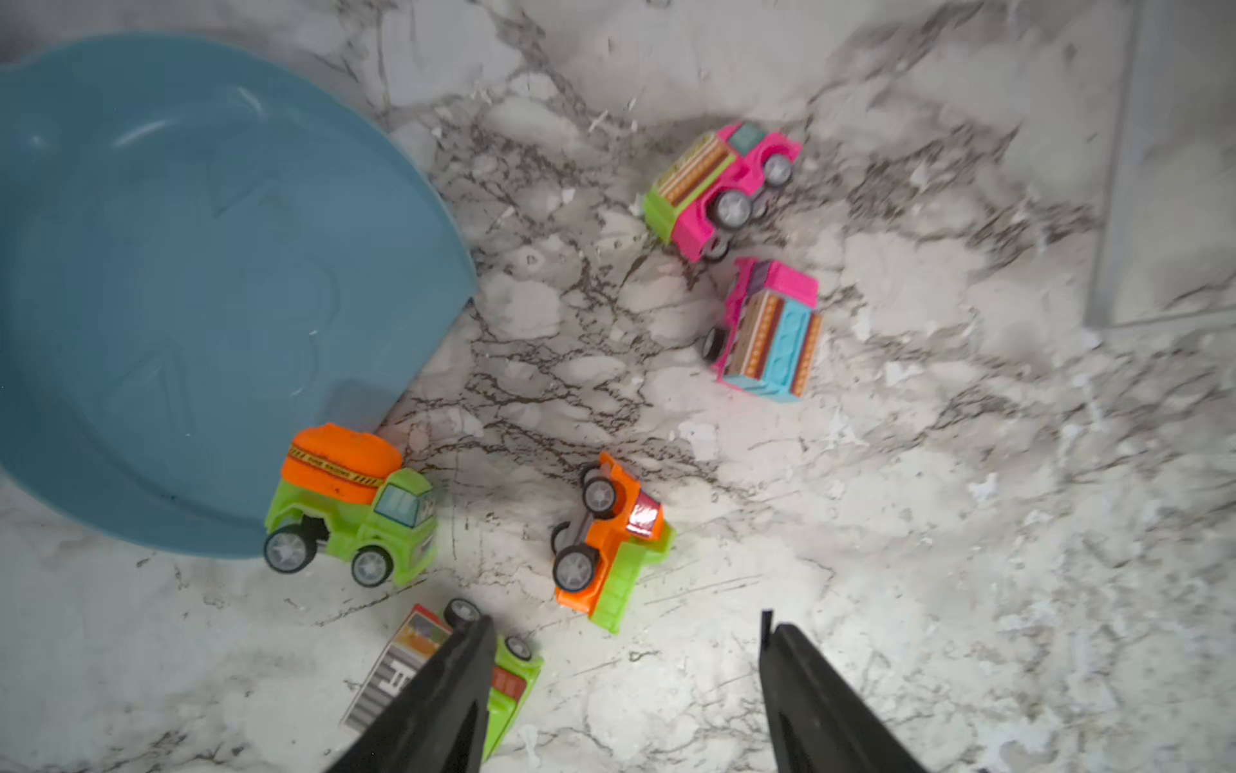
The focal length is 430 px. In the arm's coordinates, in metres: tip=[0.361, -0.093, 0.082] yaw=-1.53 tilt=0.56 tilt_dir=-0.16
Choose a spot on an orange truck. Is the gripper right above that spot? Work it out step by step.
Orange truck: at (608, 542)
Going straight down, the gripper lands at: (606, 572)
Offset right in the image ~ 0.000 m
Offset up in the image ~ 0.008 m
Image right, in the arm's axes = (cos(yaw), sin(yaw)) = (cos(-1.53), sin(-1.53)) = (0.041, -0.999)
Image up, in the arm's axes = (-sin(yaw), cos(yaw)) = (0.999, 0.041)
Move = offset right * image right + offset up * image up = 0.000 * (0.041, -0.999) + 0.008 * (0.999, 0.041) = (0.008, 0.000) m
New position = tip + move = (0.361, -0.093) + (0.008, 0.000) = (0.369, -0.093) m
Distance to move = sqrt(0.008**2 + 0.000**2) = 0.008 m
Lined up (within 0.02 m)? 0.008 < 0.02, so yes
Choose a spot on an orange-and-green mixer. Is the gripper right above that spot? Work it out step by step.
Orange-and-green mixer: at (350, 506)
Going straight down, the gripper lands at: (606, 572)
Offset right in the image ~ -0.079 m
Offset up in the image ~ 0.020 m
Image right, in the arm's axes = (cos(yaw), sin(yaw)) = (cos(-1.53), sin(-1.53)) = (0.041, -0.999)
Image up, in the arm's axes = (-sin(yaw), cos(yaw)) = (0.999, 0.041)
Move = offset right * image right + offset up * image up = -0.079 * (0.041, -0.999) + 0.020 * (0.999, 0.041) = (0.017, 0.080) m
New position = tip + move = (0.361, -0.093) + (0.017, 0.080) = (0.378, -0.013) m
Distance to move = sqrt(0.017**2 + 0.080**2) = 0.082 m
Lined up (within 0.02 m)? 0.082 >= 0.02, so no
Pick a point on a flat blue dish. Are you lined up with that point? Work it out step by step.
Flat blue dish: at (167, 286)
Going straight down, the gripper lands at: (606, 572)
Offset right in the image ~ -0.148 m
Offset up in the image ~ 0.087 m
Image right, in the arm's axes = (cos(yaw), sin(yaw)) = (cos(-1.53), sin(-1.53)) = (0.041, -0.999)
Image up, in the arm's axes = (-sin(yaw), cos(yaw)) = (0.999, 0.041)
Move = offset right * image right + offset up * image up = -0.148 * (0.041, -0.999) + 0.087 * (0.999, 0.041) = (0.081, 0.151) m
New position = tip + move = (0.361, -0.093) + (0.081, 0.151) = (0.442, 0.058) m
Distance to move = sqrt(0.081**2 + 0.151**2) = 0.171 m
Lined up (within 0.02 m)? 0.171 >= 0.02, so no
